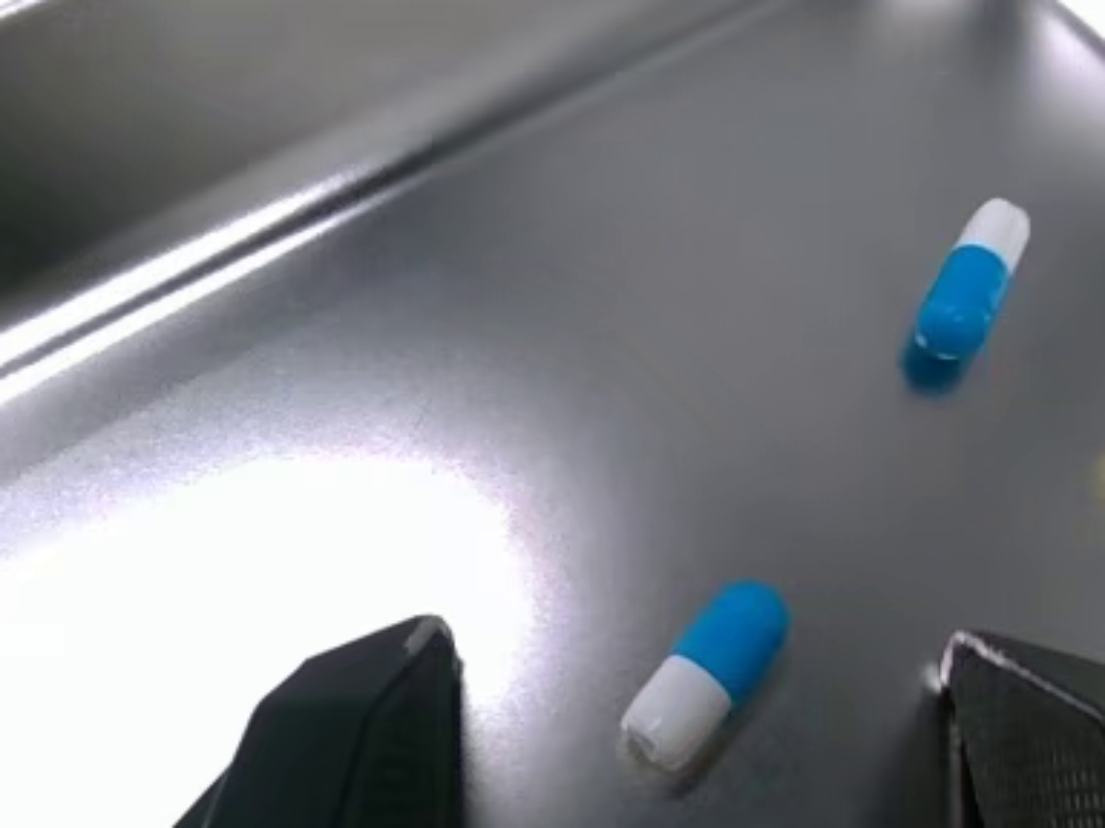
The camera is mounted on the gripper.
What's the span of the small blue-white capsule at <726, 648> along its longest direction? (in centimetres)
2.0 centimetres or so.

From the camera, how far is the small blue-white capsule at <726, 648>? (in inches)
Close to 4.1 inches.

